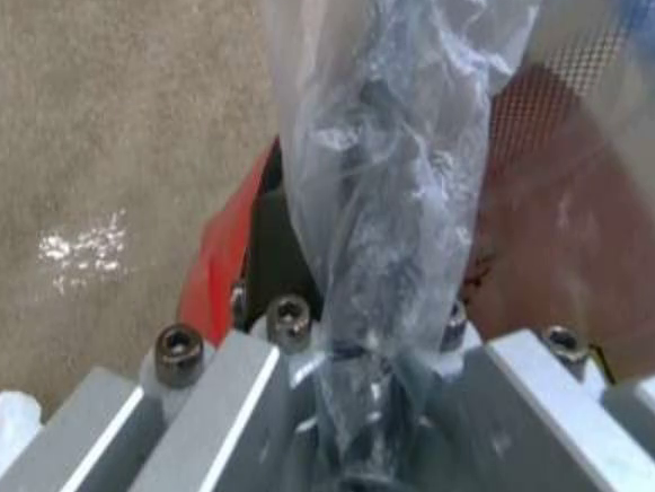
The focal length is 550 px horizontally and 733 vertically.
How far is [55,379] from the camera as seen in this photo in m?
0.409

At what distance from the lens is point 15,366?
0.399m

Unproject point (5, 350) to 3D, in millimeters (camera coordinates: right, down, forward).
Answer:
(-241, 59, 398)

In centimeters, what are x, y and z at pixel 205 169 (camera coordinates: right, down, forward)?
(-11.3, -5.3, 50.1)

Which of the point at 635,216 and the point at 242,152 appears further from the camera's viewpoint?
the point at 242,152

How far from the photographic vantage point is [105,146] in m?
0.465

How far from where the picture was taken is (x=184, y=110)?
0.506 m

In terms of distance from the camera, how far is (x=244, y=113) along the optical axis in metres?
0.532

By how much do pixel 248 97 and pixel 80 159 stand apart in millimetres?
167

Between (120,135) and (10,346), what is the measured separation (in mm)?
158

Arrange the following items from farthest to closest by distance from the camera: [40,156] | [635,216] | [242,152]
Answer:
1. [242,152]
2. [40,156]
3. [635,216]

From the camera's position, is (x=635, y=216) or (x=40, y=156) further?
(x=40, y=156)

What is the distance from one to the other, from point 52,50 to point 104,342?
0.665 feet

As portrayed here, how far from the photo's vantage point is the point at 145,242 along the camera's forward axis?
461 millimetres

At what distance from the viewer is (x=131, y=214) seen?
1.513ft

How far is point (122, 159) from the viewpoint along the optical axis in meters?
0.469

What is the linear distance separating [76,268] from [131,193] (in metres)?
0.067

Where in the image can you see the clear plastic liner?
(404, 61)
